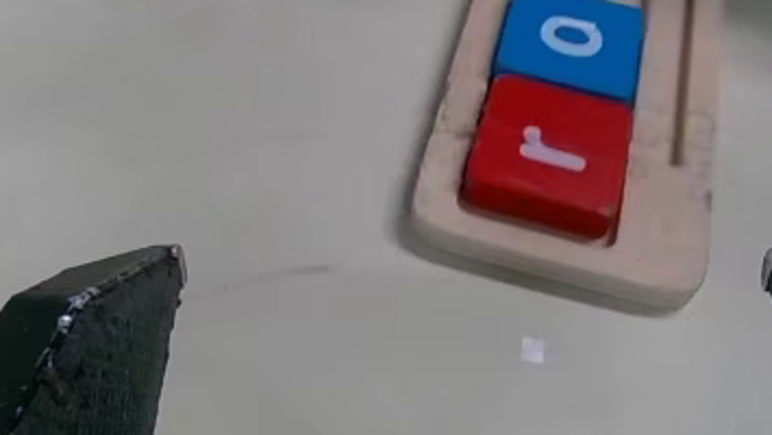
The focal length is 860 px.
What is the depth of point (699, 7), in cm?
20.1
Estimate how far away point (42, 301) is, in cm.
7.4
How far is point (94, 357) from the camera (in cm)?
7.5
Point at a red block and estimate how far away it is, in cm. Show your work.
Position in the image: (551, 153)
Edges: (476, 137), (623, 175)
Apparent size = sqrt((623 - 476)^2 + (175 - 137)^2) = 152 px
True size ≈ 2.9 cm
Depth = focal length * true size / apparent size = 860 * 2.9 / 152 = 16.4 cm
